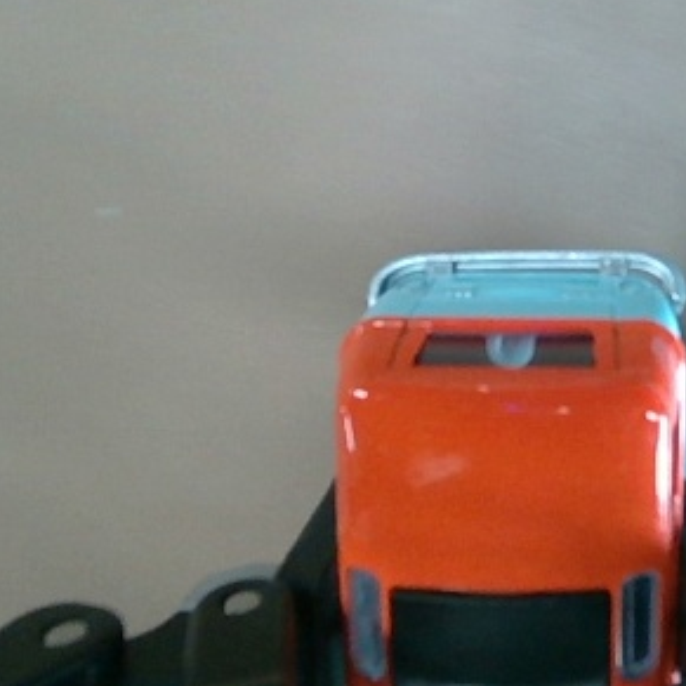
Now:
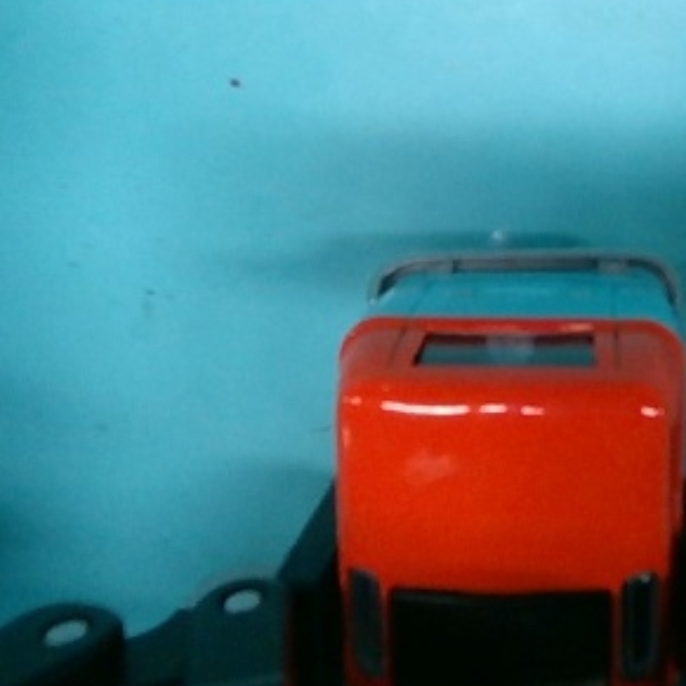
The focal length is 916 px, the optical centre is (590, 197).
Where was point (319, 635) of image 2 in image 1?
on the gripper
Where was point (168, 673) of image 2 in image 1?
on the gripper
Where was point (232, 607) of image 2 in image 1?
on the gripper
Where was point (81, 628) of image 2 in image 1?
on the gripper
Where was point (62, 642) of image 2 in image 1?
on the gripper
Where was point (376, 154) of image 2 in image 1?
out of view
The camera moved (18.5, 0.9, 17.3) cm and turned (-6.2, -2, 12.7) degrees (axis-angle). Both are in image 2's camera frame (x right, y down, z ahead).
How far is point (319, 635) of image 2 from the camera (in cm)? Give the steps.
Match in image 1: it moves with the camera, so can't triangulate
Depth by eye: about 12.3 cm
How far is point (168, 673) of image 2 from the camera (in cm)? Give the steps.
Match in image 1: it moves with the camera, so can't triangulate
Depth by eye: about 10.8 cm
